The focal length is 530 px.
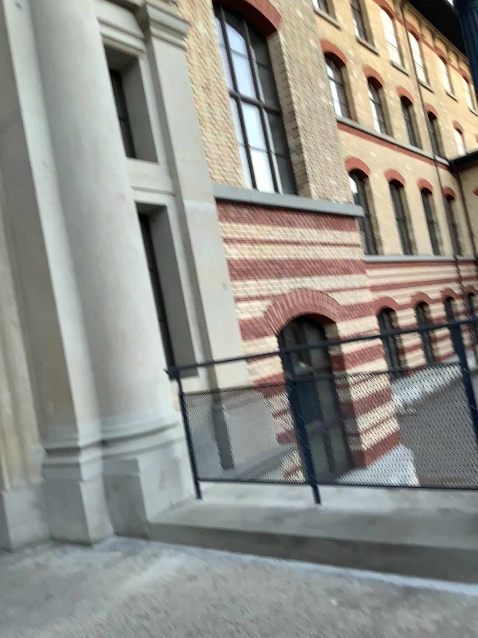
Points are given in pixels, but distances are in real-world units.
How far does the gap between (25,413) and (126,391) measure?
0.91m

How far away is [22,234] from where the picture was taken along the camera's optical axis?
4.42 metres

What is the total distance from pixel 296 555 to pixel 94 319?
233cm

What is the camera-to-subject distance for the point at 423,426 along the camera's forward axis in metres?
2.90

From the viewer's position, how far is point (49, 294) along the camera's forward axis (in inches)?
168

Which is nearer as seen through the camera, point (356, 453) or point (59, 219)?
point (356, 453)

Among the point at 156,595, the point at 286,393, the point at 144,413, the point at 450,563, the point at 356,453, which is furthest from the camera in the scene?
the point at 144,413

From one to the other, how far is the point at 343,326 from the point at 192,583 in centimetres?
169

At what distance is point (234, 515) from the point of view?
133 inches

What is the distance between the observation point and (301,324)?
3.36 meters

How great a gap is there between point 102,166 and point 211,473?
2581 mm

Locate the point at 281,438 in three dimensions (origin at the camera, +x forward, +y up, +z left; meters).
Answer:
(3.54, -0.85, -0.29)

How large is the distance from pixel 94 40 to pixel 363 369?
3558mm

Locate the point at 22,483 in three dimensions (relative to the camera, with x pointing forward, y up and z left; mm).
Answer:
(4305, -1393, 1753)

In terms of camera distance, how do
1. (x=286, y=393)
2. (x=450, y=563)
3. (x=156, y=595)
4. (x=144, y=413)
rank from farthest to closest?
(x=144, y=413) → (x=286, y=393) → (x=156, y=595) → (x=450, y=563)

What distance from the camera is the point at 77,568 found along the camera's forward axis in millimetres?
3426

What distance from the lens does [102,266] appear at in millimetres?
4215

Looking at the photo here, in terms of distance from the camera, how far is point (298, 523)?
303 cm

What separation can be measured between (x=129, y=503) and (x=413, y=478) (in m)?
2.07

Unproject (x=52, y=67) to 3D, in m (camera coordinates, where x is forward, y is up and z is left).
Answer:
(4.36, 2.01, 1.53)

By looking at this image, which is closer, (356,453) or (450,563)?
(450,563)

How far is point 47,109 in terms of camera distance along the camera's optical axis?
172 inches
